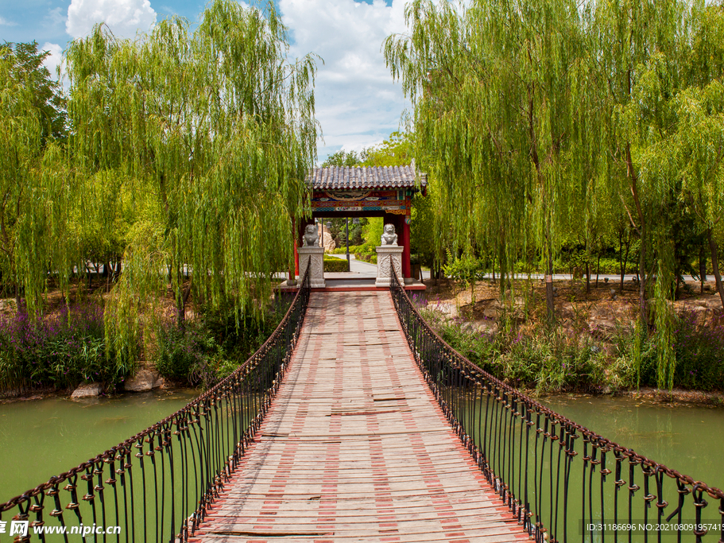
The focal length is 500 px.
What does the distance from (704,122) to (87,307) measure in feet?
40.2

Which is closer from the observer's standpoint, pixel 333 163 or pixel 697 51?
pixel 697 51

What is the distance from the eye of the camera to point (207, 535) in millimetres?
3572

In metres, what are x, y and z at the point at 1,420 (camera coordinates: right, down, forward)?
(-6.29, 2.59, 8.64)

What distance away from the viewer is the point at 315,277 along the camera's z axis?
12.6m

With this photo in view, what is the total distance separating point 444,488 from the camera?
13.8 ft

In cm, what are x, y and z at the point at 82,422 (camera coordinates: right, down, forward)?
(-478, 258, 846)

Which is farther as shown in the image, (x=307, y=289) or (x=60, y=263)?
(x=307, y=289)

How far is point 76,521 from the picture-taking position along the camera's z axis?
551 cm

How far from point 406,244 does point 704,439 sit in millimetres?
7799

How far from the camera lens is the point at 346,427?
569 cm

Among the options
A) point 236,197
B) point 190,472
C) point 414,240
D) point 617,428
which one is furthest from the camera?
point 414,240

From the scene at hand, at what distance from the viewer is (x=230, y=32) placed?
10.7 metres

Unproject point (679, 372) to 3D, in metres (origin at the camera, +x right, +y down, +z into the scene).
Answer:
(6.02, 1.91, 9.43)

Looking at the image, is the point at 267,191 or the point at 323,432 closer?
the point at 323,432

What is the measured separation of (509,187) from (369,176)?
174 inches

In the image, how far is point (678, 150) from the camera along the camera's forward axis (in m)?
7.97

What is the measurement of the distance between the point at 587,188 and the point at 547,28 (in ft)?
10.5

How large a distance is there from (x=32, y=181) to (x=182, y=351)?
14.2 ft

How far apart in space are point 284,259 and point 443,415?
563 centimetres

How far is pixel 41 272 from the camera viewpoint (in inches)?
380

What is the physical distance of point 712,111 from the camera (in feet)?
26.6

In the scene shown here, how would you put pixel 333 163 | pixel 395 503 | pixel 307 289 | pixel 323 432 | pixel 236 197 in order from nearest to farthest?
pixel 395 503
pixel 323 432
pixel 236 197
pixel 307 289
pixel 333 163
